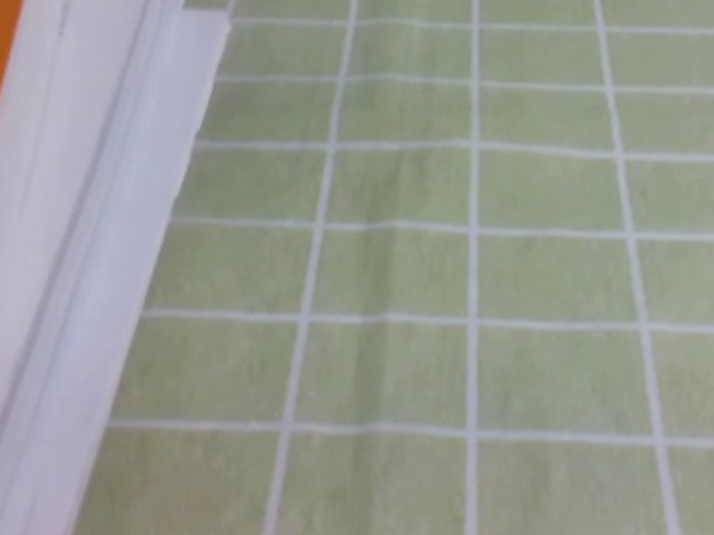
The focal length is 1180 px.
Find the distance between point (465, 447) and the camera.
About 28.8cm
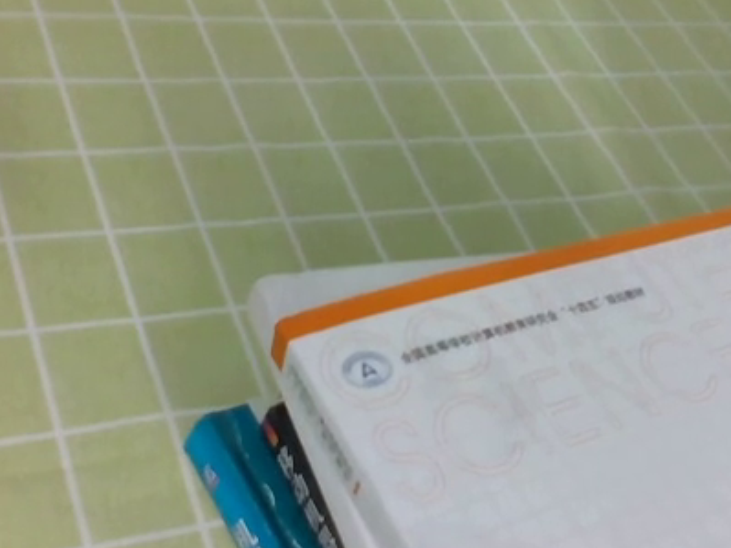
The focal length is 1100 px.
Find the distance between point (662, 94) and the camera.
About 62.5cm
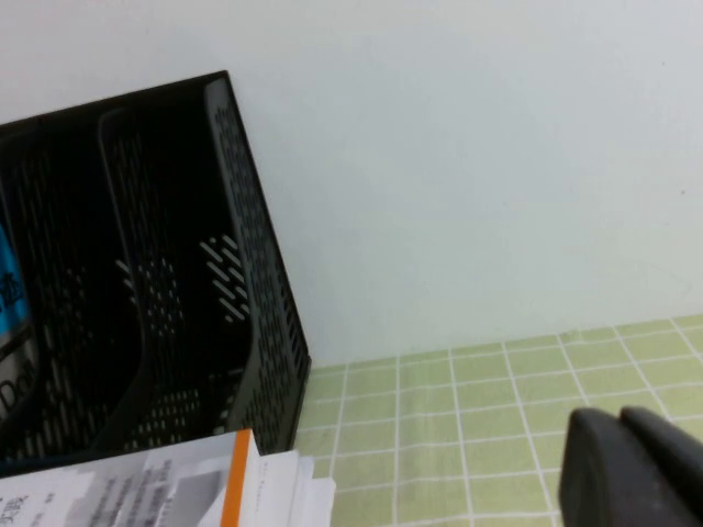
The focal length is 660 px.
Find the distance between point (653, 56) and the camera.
About 46.7cm
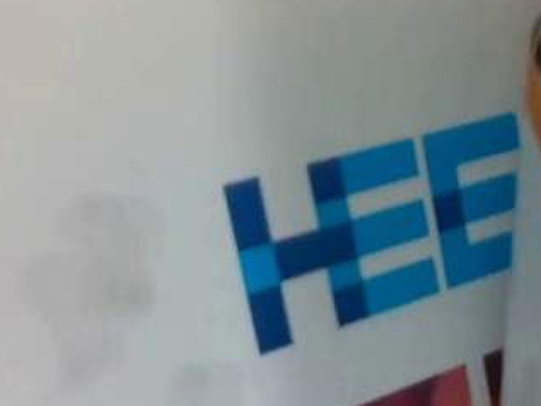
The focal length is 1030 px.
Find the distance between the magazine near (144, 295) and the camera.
About 16.6cm
